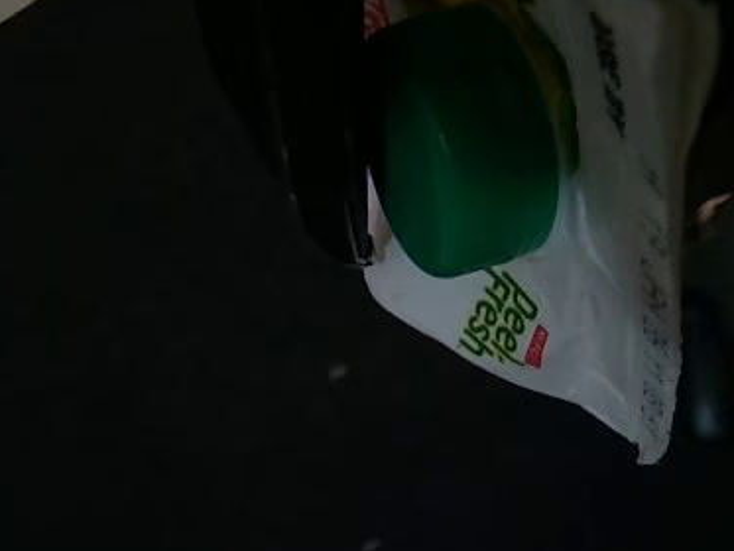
Operator: Distance of the green-capped pouch near x=528, y=189 from the lens? No need to be exact.
Robot: 8 centimetres
Operator: please estimate depth for the spot at pixel x=402, y=451
No need to be exact.
Robot: 54 centimetres
Operator: Looking at this photo, what's the depth of the spot at pixel x=400, y=93? No need to be exact.
Robot: 8 centimetres
Operator: Report the depth value at the spot at pixel x=400, y=302. No need to be exact.
Robot: 13 centimetres
Operator: How far back from the lens is the spot at pixel x=262, y=461? No need to be exact.
Robot: 55 centimetres
Operator: When you look at this photo, can you tell me which of the two, the spot at pixel x=410, y=498 or the spot at pixel x=689, y=44, is positioned farther away from the camera that took it?
Robot: the spot at pixel x=410, y=498
Operator: the spot at pixel x=172, y=548 further than 25 centimetres from cam
True or false?
Robot: true
